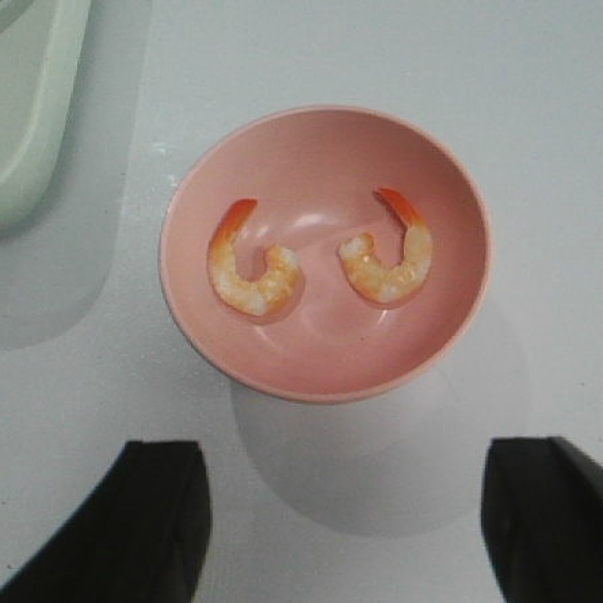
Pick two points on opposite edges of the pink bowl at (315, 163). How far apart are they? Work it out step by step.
Actual size ≈ 13.4 cm
Edge pixels: (160, 254), (489, 254)
Apparent size = 489 - 160 = 329 px
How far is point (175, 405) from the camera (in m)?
0.309
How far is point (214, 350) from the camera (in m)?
0.261
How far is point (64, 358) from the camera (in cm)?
32.0
